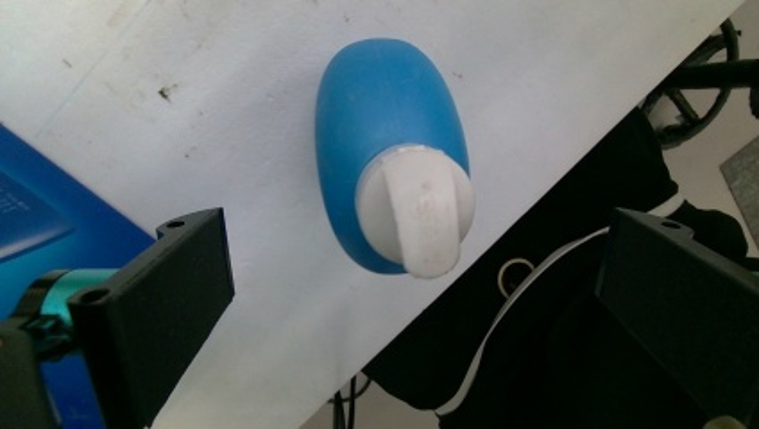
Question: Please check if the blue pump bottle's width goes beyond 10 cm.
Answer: No

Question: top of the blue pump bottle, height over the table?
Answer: 20.0 cm

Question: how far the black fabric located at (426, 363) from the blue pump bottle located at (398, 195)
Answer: 41.7 cm

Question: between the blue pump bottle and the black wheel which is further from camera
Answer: The black wheel

